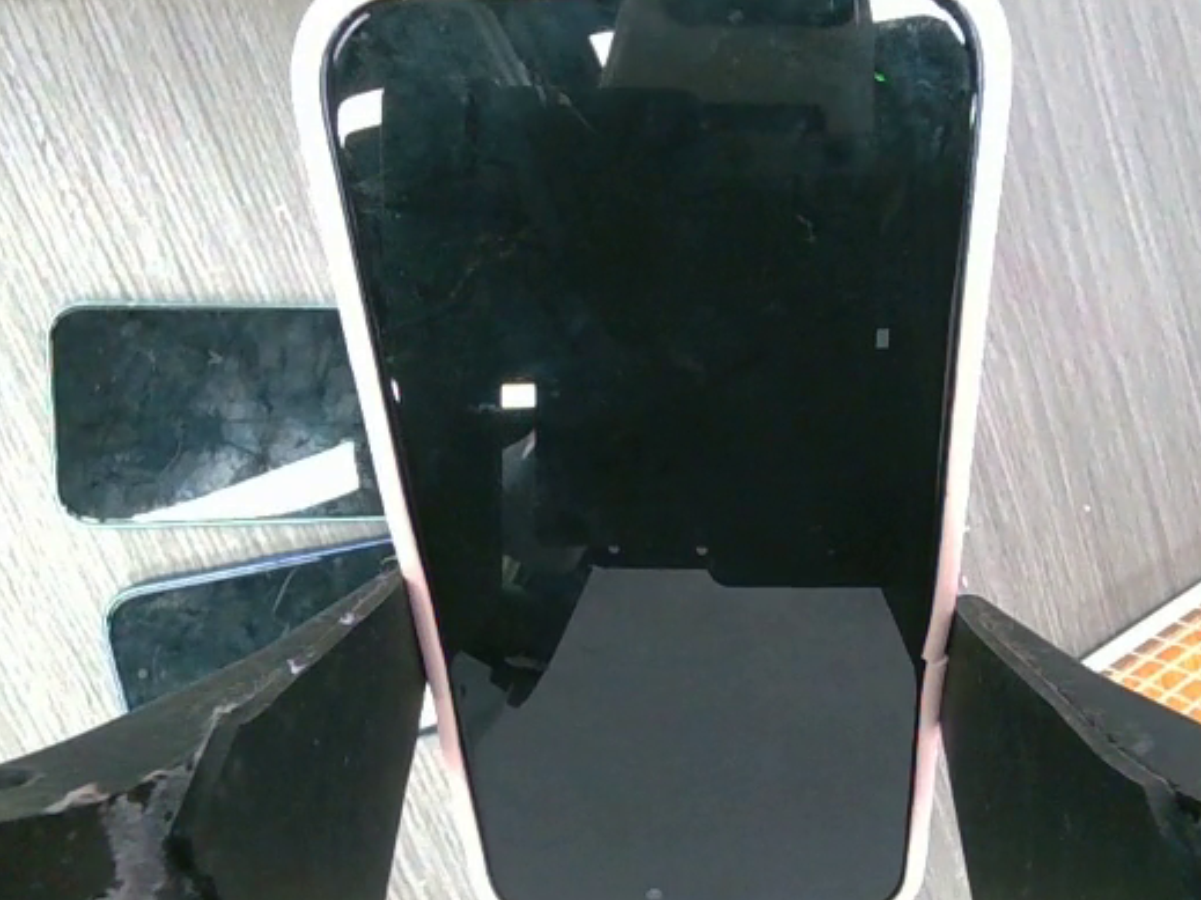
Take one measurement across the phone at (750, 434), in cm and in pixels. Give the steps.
True span ≈ 7.3 cm
Edges: (374, 440), (971, 431)
Span in pixels = √((971 − 374)² + (440 − 431)²) = 597 px
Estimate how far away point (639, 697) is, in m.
0.143
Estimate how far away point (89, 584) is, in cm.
32.1
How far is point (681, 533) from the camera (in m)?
0.129
